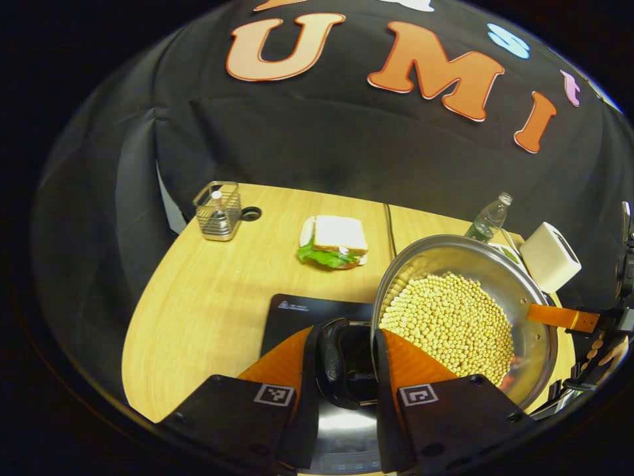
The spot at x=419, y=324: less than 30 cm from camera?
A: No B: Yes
B: Yes
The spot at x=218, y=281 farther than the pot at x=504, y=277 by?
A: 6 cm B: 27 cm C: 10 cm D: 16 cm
D: 16 cm
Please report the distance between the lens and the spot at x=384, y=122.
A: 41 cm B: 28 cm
A: 41 cm
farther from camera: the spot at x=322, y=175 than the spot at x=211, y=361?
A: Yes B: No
A: Yes
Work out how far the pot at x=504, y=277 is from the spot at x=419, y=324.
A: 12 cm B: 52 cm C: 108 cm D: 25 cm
A: 12 cm
